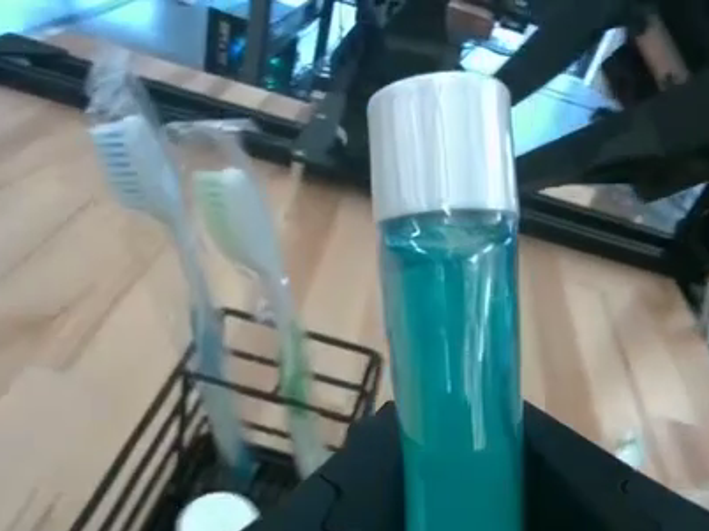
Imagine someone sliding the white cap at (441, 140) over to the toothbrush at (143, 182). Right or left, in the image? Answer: Left.
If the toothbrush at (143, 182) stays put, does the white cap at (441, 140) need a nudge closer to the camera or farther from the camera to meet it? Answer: Farther.
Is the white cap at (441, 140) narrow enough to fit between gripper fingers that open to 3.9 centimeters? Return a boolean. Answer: True
